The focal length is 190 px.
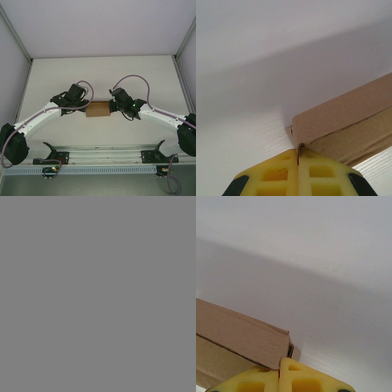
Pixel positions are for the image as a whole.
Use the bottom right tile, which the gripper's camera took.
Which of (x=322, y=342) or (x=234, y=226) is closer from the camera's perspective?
(x=322, y=342)

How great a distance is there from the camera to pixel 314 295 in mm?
218

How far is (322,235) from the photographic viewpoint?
24.0cm

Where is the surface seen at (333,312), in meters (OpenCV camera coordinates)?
(0.042, 0.020, 0.210)

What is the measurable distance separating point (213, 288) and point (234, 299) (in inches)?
1.31

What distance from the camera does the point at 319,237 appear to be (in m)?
0.239

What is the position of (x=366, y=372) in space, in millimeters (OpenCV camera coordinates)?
(70, 76, 190)

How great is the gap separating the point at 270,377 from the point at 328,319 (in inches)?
5.69

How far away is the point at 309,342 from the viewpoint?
204 mm

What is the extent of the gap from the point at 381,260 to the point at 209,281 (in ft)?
0.685

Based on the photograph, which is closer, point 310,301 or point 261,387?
point 261,387

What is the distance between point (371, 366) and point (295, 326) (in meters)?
0.084

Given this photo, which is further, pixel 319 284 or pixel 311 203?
pixel 311 203

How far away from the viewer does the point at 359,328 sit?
20.3 centimetres

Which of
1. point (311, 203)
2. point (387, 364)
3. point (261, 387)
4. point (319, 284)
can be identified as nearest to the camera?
point (261, 387)

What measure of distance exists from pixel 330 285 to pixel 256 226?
0.128 m

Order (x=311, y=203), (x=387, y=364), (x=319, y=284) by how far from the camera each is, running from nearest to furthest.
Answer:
(x=387, y=364) < (x=319, y=284) < (x=311, y=203)

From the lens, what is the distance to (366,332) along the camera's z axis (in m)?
0.201

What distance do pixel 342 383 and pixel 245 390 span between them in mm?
36

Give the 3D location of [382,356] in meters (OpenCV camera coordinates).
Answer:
(0.086, 0.061, 0.193)

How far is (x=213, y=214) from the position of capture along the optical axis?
27.1 cm

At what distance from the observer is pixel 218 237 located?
25.7 centimetres

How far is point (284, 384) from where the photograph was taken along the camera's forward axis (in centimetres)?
6.7
